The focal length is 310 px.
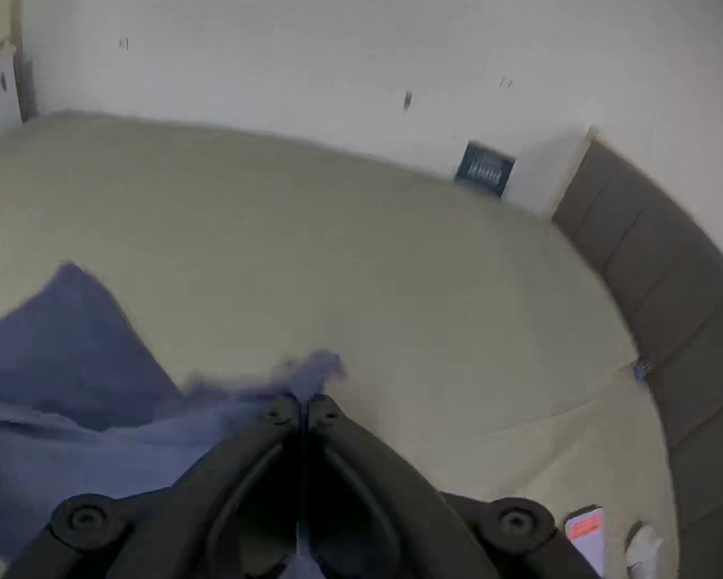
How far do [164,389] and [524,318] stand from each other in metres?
0.621

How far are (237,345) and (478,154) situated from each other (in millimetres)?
884

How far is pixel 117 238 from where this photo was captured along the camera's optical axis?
16.96 inches

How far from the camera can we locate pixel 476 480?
0.321 meters

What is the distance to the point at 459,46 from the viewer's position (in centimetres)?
66.2

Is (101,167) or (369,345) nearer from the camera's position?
(369,345)

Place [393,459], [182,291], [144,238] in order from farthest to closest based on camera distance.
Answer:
[144,238] > [182,291] > [393,459]

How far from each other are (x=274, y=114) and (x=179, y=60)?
38.8 cm

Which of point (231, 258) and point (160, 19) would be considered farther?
point (160, 19)

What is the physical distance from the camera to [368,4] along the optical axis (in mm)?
596

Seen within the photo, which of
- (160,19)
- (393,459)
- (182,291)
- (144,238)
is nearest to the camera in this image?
(393,459)

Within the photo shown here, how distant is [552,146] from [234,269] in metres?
1.013

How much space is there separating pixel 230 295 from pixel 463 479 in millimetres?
406

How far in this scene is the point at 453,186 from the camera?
947mm

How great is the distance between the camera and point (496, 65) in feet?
2.252

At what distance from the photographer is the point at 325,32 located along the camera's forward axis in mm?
651

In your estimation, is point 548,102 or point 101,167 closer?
point 101,167

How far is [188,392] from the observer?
29.8cm

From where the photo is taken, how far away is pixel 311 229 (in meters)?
0.613

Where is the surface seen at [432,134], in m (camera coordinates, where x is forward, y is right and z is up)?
(0.842, 0.231, 0.458)

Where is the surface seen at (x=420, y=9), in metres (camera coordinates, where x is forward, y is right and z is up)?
(0.601, 0.202, 0.748)

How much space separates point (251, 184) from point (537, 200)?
0.931m

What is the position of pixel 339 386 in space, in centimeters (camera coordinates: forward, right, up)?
(37.4, -2.5, -12.2)
